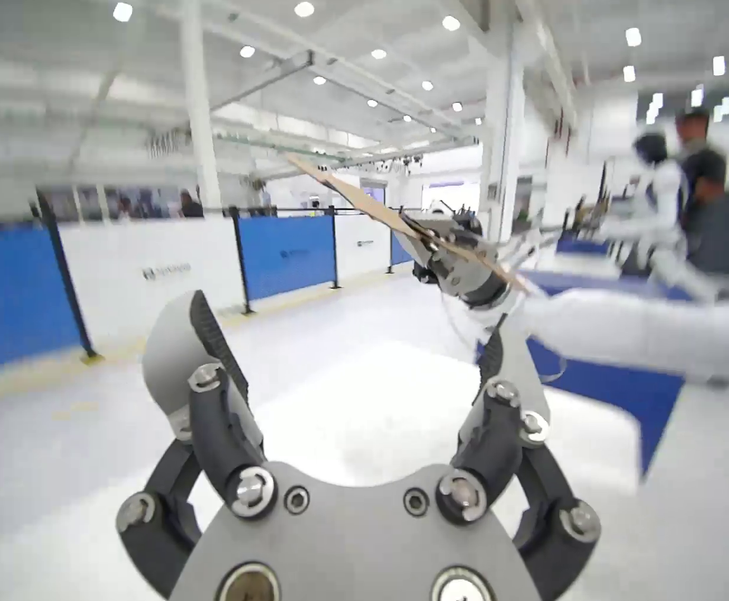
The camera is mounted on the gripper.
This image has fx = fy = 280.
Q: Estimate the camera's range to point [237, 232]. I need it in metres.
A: 2.86 m
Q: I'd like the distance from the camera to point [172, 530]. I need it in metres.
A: 0.06 m
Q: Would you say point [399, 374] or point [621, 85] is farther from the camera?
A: point [621, 85]
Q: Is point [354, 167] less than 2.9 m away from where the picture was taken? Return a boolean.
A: false
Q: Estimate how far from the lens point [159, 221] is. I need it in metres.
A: 2.32 m
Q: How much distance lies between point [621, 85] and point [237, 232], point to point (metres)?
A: 9.28 m
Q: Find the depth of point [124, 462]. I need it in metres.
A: 1.14 m
